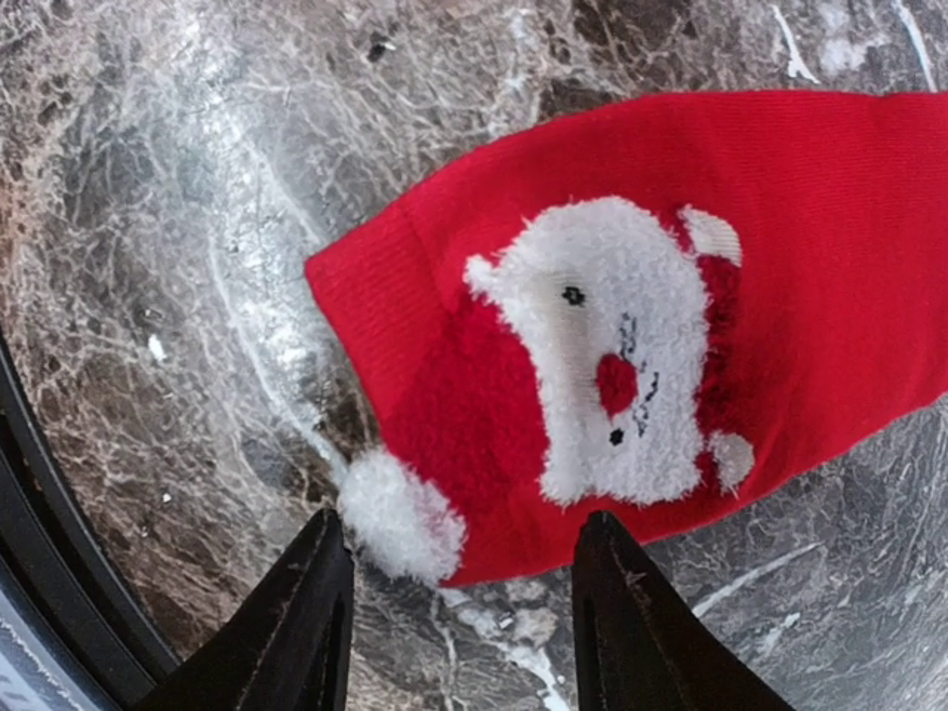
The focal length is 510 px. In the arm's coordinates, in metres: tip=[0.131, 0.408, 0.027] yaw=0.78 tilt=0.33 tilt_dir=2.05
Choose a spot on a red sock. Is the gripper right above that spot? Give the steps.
Red sock: at (649, 307)
Going straight down, the gripper lands at: (463, 525)
Gap right in the image ≈ 0.031 m
Gap up in the image ≈ 0.037 m
Image right, in the arm's axes = (cos(yaw), sin(yaw)) = (cos(0.78), sin(0.78)) = (0.711, 0.703)
Image up, in the arm's axes = (-sin(yaw), cos(yaw)) = (-0.703, 0.711)
Move = gap right * image right + gap up * image up = 0.031 * (0.711, 0.703) + 0.037 * (-0.703, 0.711) = (-0.004, 0.048) m
New position = tip + move = (0.131, 0.408) + (-0.004, 0.048) = (0.127, 0.456) m
Distance to move = sqrt((-0.004)^2 + 0.048^2) = 0.048 m
Lined up (within 0.02 m)? 0.048 >= 0.02, so no
